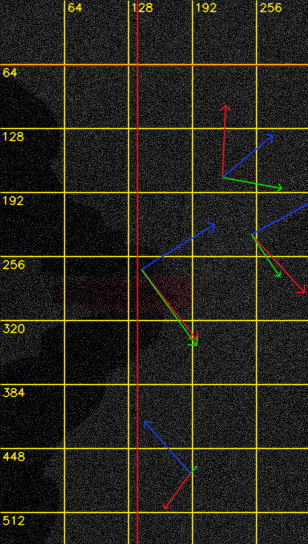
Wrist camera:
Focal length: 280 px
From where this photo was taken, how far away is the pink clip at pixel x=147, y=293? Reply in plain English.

Around 9.0 centimetres.

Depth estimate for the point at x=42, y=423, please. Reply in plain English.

It's 5.4 centimetres away.

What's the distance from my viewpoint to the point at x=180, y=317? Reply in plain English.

Depth: 14.0 centimetres.

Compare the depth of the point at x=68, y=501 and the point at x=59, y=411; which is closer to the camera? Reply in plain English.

The point at x=59, y=411 is the nearer one.

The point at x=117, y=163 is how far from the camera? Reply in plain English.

That's 14.7 centimetres.

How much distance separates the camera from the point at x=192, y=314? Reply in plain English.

Looks like 14.1 centimetres.

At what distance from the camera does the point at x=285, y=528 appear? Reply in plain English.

It's roughly 13.2 centimetres from the lens.

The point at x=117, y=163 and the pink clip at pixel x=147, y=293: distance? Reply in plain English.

About 8.7 centimetres.

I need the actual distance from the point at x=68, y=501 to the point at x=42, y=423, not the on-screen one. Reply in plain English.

roughly 11.2 centimetres

